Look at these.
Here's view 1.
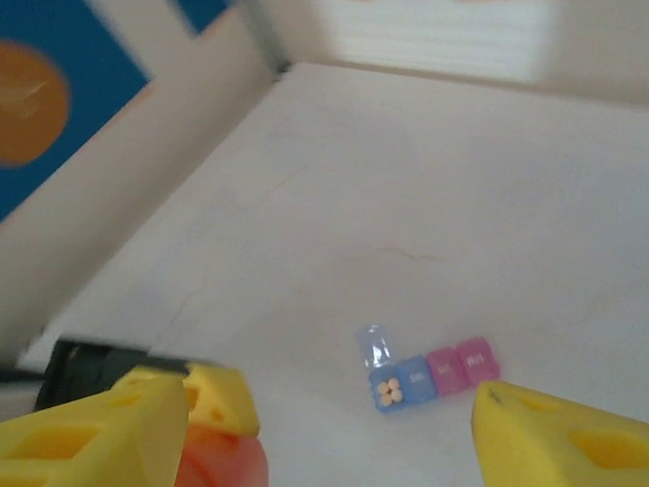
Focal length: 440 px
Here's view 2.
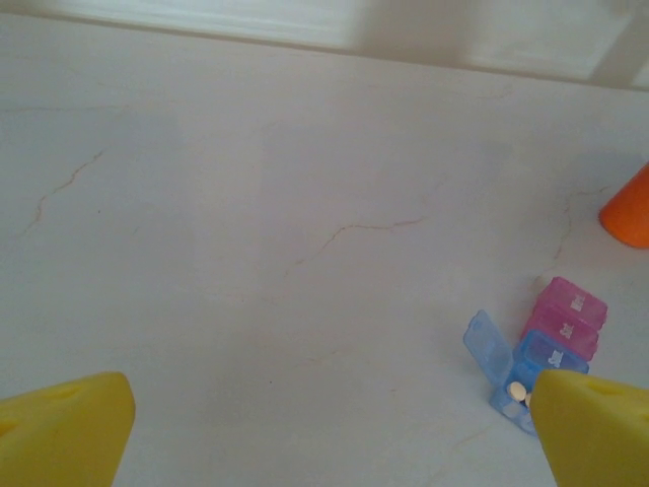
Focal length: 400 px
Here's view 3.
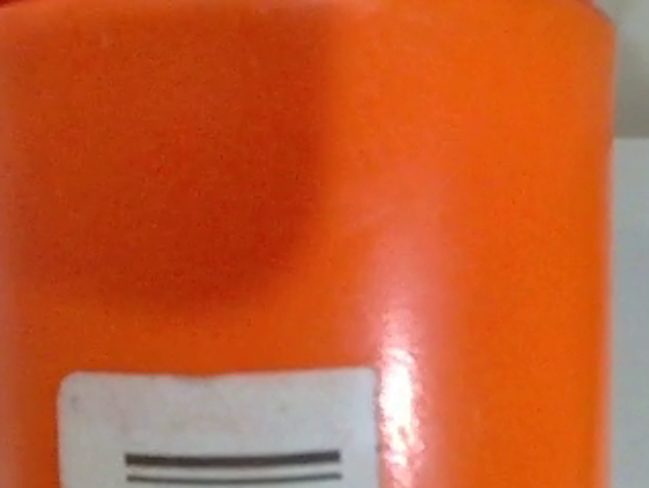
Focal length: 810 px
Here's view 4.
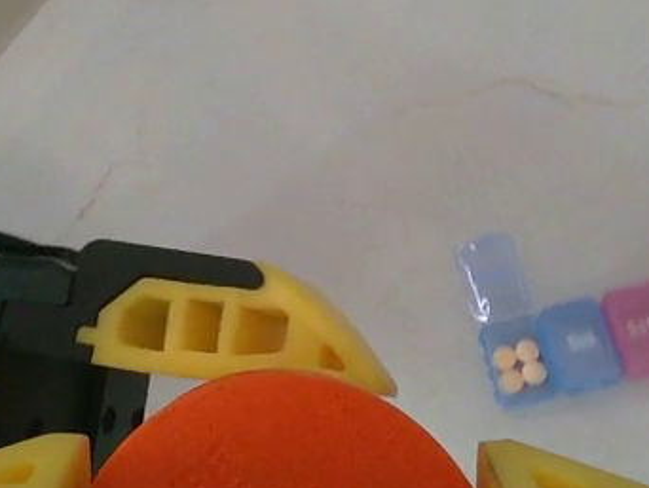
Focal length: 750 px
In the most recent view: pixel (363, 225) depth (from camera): 17.1 inches
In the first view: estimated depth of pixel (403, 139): 24.5 inches
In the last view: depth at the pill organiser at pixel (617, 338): 13.4 inches
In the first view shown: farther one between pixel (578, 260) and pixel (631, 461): Pixel (578, 260)
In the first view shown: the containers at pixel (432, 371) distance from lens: 15.8 inches
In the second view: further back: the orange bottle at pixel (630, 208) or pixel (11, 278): The orange bottle at pixel (630, 208)
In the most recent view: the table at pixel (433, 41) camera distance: 18.5 inches
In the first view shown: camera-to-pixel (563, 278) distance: 17.0 inches
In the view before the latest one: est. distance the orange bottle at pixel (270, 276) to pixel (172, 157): 0.4 inches
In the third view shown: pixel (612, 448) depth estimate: 14.7 inches
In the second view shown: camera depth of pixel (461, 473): 8.5 inches
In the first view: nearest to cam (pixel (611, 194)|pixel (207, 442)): Pixel (207, 442)
